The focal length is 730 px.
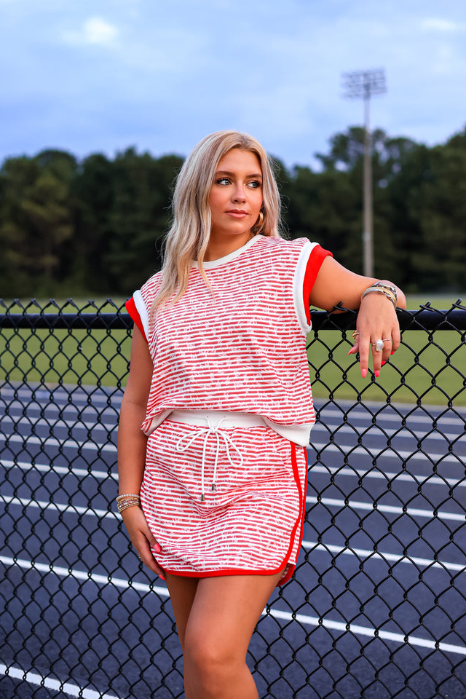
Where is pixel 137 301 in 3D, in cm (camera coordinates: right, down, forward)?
(-27, -14, 204)

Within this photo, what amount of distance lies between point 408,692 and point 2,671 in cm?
184

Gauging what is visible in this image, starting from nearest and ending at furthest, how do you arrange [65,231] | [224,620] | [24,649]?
[224,620], [24,649], [65,231]

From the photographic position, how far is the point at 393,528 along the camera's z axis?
5.16 m

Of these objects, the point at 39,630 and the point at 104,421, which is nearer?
the point at 39,630

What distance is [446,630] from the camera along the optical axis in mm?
3691

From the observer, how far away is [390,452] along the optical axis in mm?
7684

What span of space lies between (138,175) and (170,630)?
58.7m

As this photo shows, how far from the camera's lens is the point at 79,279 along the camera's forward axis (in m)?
57.2

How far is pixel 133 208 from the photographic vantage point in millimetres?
59190

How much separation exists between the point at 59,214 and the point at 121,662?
56.1 m

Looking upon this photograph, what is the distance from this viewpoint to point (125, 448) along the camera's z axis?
2.02 m

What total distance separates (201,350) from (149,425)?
0.89 ft

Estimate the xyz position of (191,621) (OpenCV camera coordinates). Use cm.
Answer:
(-9, 60, 160)

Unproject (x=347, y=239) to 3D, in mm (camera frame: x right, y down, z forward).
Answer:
(8729, -8340, 55524)

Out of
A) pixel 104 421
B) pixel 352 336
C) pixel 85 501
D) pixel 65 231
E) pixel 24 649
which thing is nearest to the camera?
pixel 352 336

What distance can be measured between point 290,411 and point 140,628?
2.51 metres

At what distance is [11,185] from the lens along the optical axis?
2285 inches

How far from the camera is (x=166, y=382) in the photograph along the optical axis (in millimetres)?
1873

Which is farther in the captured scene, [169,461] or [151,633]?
[151,633]

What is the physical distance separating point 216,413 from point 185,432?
0.09 m

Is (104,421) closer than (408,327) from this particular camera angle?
No

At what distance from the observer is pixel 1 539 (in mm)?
5556
